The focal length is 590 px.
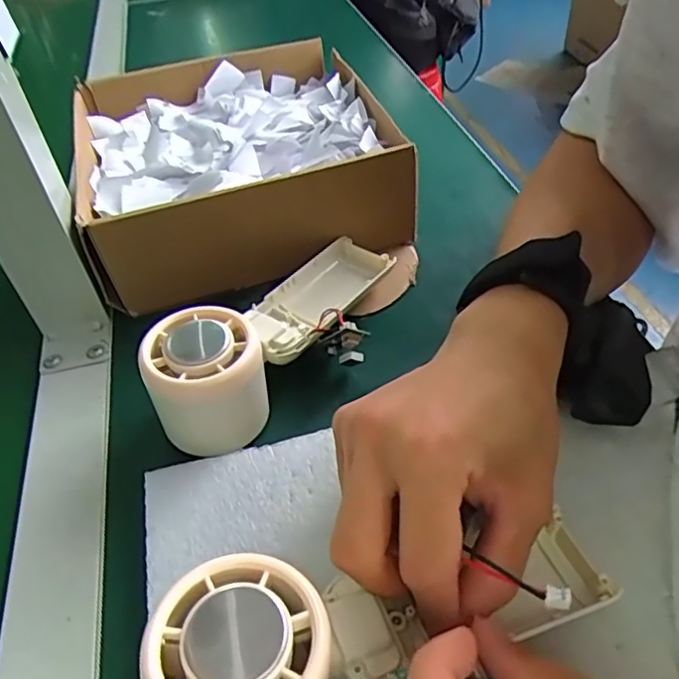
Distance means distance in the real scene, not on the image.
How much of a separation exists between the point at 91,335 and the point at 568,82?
251.0 cm

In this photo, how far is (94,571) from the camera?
266 mm

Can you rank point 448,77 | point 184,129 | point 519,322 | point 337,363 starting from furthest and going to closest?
1. point 448,77
2. point 184,129
3. point 337,363
4. point 519,322

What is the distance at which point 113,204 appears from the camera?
355mm

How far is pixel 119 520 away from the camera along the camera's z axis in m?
0.286

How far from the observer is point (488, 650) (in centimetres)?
18.3

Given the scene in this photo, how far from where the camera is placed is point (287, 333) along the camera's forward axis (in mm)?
314

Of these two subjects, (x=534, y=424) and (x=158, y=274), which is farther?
(x=158, y=274)

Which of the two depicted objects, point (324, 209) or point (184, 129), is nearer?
point (324, 209)

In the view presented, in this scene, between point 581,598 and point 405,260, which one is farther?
point 405,260

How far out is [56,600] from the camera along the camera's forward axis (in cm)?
25.2

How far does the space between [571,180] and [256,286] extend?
7.90 inches

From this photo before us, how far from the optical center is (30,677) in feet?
0.755

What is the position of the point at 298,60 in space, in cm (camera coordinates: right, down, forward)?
(-3.6, -24.7, 52.4)

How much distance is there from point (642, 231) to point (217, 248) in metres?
0.248

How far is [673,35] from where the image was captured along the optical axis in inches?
10.89

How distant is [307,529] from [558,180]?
9.56 inches

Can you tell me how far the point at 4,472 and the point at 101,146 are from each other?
0.309 meters

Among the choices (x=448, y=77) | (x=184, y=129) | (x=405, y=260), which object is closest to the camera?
(x=405, y=260)

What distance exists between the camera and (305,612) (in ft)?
0.607

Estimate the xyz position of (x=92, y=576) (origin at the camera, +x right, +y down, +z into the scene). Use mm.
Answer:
(-110, 105, 264)

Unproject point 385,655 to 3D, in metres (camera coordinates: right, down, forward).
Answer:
(0.015, 0.105, 0.196)

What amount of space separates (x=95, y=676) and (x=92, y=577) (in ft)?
0.138
